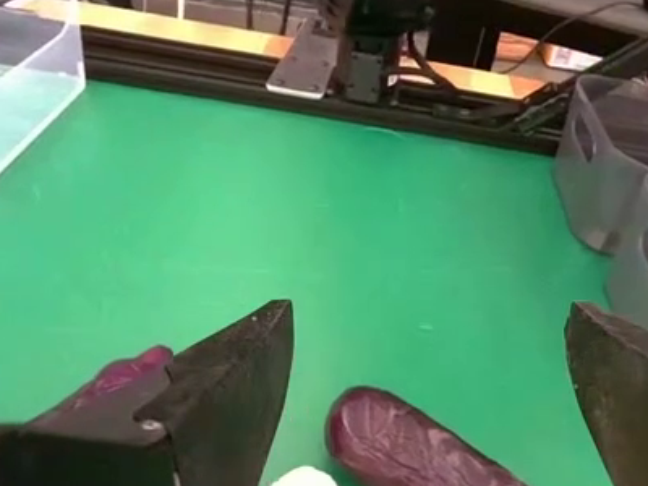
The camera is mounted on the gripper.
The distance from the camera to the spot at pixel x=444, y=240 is 14.1 in.
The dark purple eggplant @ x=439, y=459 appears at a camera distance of 8.0 in.
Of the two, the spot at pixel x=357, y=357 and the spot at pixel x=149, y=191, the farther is the spot at pixel x=149, y=191.
